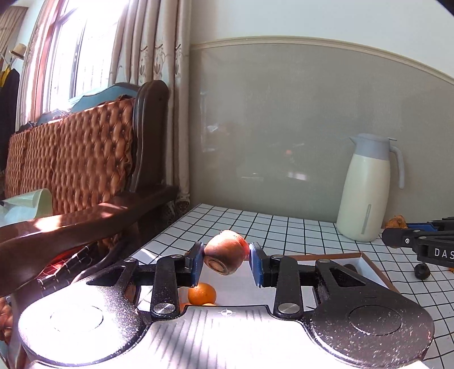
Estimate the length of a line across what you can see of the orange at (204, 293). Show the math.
True span ≈ 3.8 cm
Endpoints: (187, 293), (216, 293)
Span in the image = 216 − 187 = 29 px
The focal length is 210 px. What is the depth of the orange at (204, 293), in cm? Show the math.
Depth = focal length × true span / span in the image = 210 × 3.8 / 29 = 27.5 cm
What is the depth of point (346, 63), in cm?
46.9
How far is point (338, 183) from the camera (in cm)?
57.3
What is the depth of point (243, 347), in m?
0.045
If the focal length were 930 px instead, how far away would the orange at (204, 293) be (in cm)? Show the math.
Depth = focal length × true span / span in the image = 930 × 3.8 / 29 = 121.9 cm
